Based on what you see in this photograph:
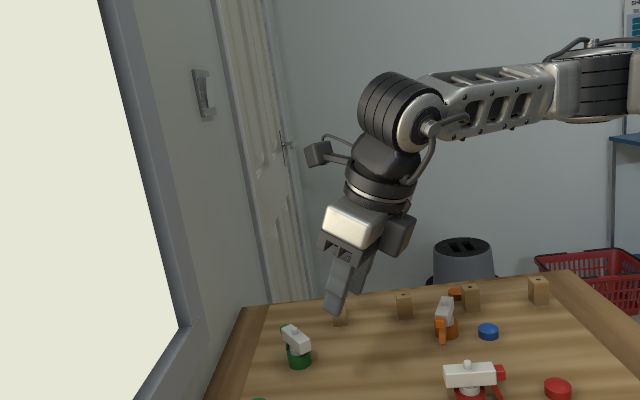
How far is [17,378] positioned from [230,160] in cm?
70.4

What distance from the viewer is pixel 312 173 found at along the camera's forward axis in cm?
233.7

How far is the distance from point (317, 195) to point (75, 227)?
6.554 feet

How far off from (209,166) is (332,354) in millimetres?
402

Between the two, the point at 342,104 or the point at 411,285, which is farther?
the point at 411,285

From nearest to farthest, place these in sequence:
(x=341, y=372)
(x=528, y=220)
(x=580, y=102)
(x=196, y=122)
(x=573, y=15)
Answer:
(x=580, y=102)
(x=341, y=372)
(x=196, y=122)
(x=573, y=15)
(x=528, y=220)

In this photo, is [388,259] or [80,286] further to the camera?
[388,259]

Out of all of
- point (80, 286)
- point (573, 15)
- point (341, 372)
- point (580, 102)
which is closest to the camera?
point (80, 286)

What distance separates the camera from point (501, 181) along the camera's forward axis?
7.589ft

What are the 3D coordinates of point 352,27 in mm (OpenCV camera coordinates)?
(160, -848, 2148)

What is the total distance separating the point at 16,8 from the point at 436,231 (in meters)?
2.255

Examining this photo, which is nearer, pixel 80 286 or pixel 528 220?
pixel 80 286

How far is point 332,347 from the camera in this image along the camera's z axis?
68.1 cm

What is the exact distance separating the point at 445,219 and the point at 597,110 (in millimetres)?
1931

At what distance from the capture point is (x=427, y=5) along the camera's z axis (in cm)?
211.2

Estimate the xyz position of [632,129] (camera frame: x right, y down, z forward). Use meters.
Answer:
(1.591, -0.359, 2.224)

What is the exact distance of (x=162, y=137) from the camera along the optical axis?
0.544 meters

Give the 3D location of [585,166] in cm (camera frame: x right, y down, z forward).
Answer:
(138.5, -17.5, 227.9)

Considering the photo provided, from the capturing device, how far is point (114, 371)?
0.409 metres

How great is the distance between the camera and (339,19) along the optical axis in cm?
214.1

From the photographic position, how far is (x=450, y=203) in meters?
2.352

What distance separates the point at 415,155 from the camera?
39.7 centimetres

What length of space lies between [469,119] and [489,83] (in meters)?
0.044
